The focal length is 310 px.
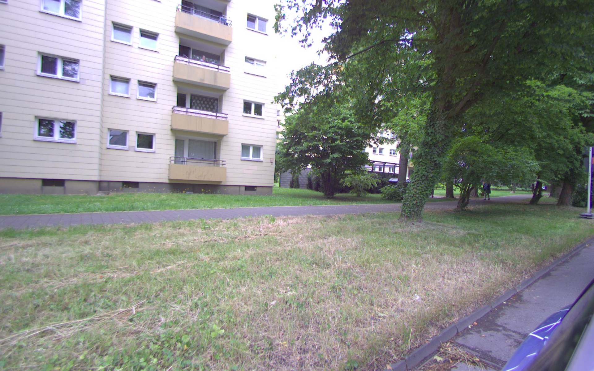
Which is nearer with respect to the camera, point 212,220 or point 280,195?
point 212,220

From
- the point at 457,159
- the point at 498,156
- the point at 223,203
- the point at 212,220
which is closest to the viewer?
the point at 212,220

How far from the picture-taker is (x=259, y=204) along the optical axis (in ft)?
40.0

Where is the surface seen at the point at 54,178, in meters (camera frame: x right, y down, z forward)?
(-10.38, -0.15, 13.37)

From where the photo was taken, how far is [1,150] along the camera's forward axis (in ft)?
41.0

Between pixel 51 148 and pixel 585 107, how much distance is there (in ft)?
76.5

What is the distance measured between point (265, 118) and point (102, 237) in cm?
1518

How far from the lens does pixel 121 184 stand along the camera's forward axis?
15969 millimetres

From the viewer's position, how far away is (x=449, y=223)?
8.96 m

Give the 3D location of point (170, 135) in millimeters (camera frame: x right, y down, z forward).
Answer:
(-6785, -2481, 16991)

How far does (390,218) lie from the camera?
972cm

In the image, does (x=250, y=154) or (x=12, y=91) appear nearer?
(x=12, y=91)

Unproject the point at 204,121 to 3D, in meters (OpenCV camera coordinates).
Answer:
(-4.95, -3.26, 17.16)

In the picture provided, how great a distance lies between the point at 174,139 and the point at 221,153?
2.72 metres

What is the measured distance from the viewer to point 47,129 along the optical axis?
16367mm

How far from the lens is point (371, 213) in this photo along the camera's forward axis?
11267 mm

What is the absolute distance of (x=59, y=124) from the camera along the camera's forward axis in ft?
54.8

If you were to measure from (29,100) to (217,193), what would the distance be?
29.9 ft

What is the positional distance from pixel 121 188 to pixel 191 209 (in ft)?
26.1

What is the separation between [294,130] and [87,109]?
10.3 metres

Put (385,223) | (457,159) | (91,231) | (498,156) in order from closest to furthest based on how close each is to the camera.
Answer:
(91,231), (385,223), (498,156), (457,159)

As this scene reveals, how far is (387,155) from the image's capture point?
4649 cm

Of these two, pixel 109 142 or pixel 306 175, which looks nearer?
pixel 109 142
